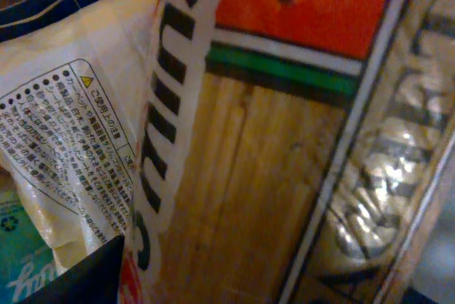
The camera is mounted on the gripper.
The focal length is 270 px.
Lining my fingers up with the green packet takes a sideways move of 2.6 in left.
